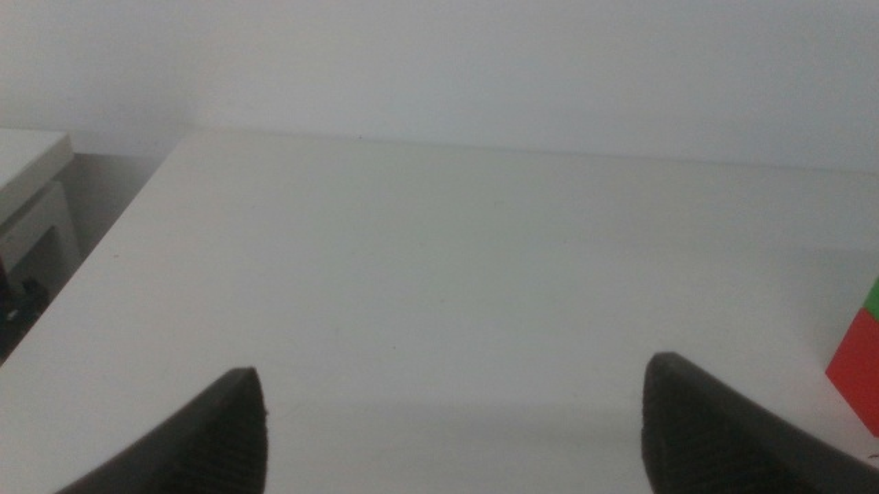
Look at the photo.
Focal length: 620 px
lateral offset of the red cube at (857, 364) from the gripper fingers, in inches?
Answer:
Probably 8.7in to the right.
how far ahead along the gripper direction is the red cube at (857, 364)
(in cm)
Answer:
It's 18.8cm.
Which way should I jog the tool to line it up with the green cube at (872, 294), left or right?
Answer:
Right, that's it.
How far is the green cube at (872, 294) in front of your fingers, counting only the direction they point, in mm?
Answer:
Close to 204mm.
